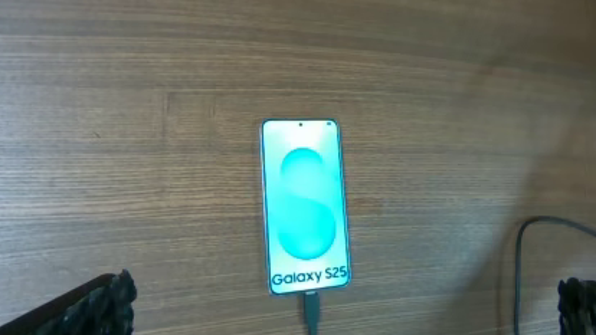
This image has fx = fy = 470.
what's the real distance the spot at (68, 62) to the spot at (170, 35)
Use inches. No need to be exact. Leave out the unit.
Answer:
3
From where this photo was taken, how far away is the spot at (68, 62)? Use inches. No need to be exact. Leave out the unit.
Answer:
15
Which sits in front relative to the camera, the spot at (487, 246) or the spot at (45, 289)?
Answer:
spot at (45, 289)
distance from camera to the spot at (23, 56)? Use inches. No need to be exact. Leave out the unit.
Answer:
15
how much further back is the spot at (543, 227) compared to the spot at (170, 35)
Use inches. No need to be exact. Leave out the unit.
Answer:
3
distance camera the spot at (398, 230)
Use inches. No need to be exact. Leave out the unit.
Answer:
17
